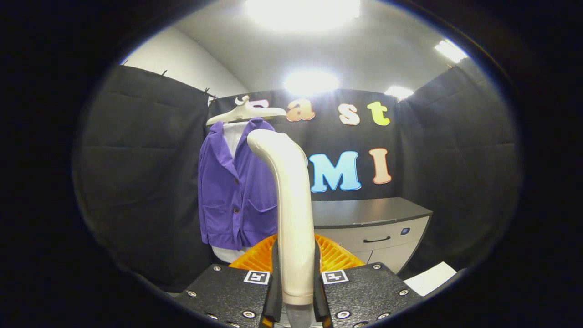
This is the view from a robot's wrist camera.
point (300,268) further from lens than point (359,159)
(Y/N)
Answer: N
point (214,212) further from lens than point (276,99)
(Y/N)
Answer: N
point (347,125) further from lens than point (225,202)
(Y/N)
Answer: Y
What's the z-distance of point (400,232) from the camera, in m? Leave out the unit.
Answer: 0.412
